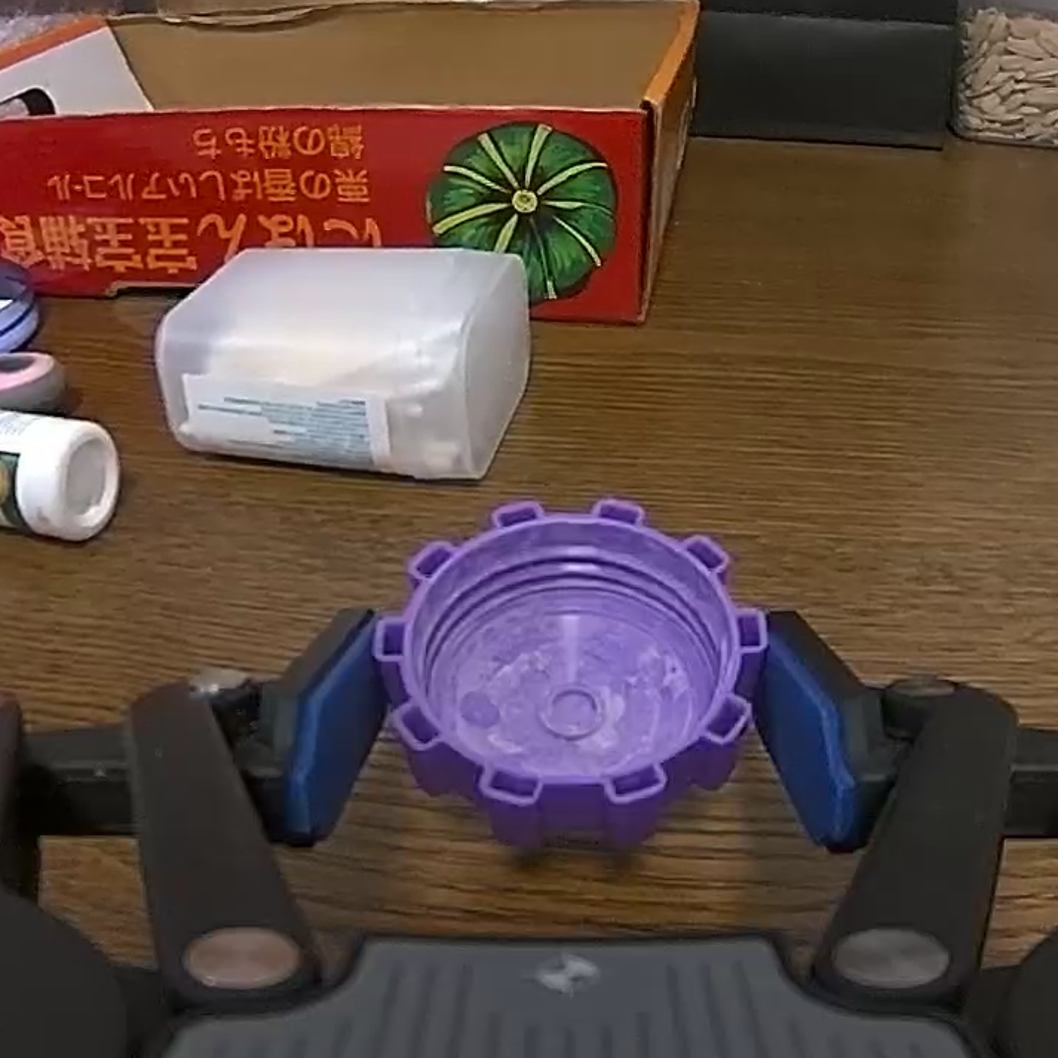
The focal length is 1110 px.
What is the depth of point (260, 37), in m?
0.560
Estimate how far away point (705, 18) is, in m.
0.533
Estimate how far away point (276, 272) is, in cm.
29.4
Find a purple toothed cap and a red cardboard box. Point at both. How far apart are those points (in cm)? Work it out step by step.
Purple toothed cap: at (572, 665), depth ≈ 14.6 cm
Red cardboard box: at (110, 156), depth ≈ 35.0 cm
Difference across the image ≈ 19.5 cm
Depth difference = 35.0 - 14.6 = 20.4 cm
Straight-line distance = √(difference across the image² + depth difference²) = √(19.5² + 20.4²) = 28.2 cm
